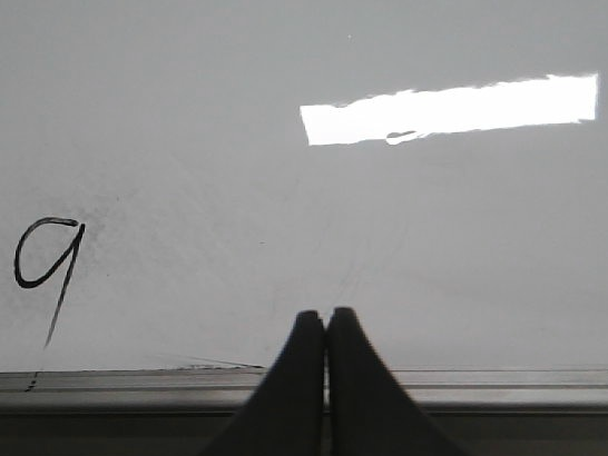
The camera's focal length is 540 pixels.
- Can you see whether pixel (x=398, y=440) or pixel (x=470, y=286) is farther from the camera?
A) pixel (x=398, y=440)
B) pixel (x=470, y=286)
- B)
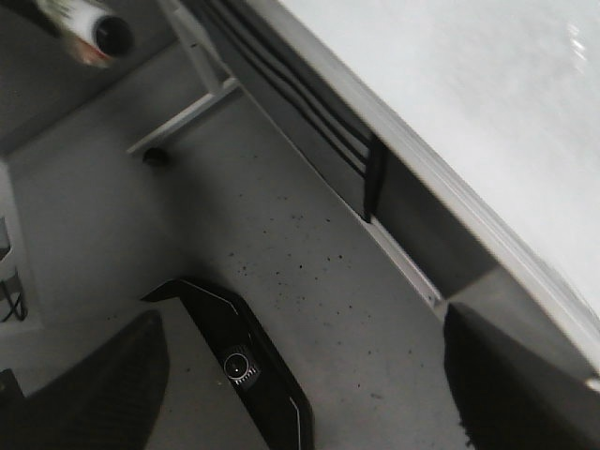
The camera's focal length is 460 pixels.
- Can you see whether pixel (x=69, y=169) or pixel (x=560, y=57) is farther from the camera?
A) pixel (x=69, y=169)
B) pixel (x=560, y=57)
- A)
